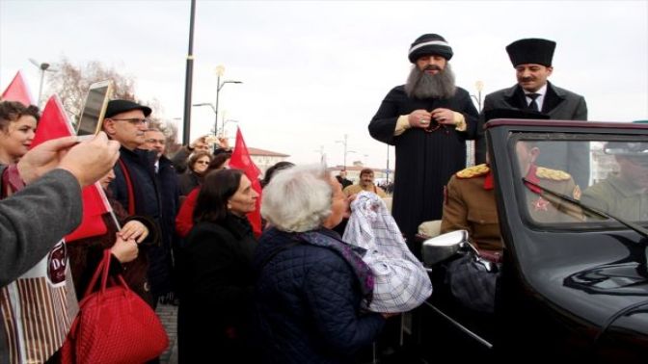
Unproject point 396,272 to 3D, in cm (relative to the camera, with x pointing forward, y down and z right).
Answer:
(239, 40, 32)

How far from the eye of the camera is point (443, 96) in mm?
3777

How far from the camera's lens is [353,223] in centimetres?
266

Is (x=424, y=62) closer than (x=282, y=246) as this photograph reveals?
No

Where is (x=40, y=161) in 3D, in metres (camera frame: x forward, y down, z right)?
(1.81, -0.07, -0.96)

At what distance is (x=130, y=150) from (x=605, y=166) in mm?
3085

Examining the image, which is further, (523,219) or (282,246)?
(282,246)

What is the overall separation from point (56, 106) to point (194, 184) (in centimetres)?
441

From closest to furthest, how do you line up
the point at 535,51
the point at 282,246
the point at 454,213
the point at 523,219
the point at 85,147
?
the point at 85,147 < the point at 523,219 < the point at 282,246 < the point at 454,213 < the point at 535,51

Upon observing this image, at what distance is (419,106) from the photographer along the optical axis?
3850 millimetres

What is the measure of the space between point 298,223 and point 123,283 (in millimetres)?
939

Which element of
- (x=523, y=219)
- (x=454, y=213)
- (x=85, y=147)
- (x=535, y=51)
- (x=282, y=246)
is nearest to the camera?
(x=85, y=147)

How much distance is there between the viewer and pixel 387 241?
259 cm

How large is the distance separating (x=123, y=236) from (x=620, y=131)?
2.41m

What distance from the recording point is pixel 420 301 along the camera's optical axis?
7.71 feet

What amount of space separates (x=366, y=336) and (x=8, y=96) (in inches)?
106

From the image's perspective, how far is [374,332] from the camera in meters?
2.31

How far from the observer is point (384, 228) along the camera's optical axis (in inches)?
103

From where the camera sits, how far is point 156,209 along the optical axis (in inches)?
162

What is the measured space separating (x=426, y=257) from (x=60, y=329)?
1.37m

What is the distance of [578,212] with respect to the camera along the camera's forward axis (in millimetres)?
2066

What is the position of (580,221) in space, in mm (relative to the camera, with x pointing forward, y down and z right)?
(2045, 153, 983)
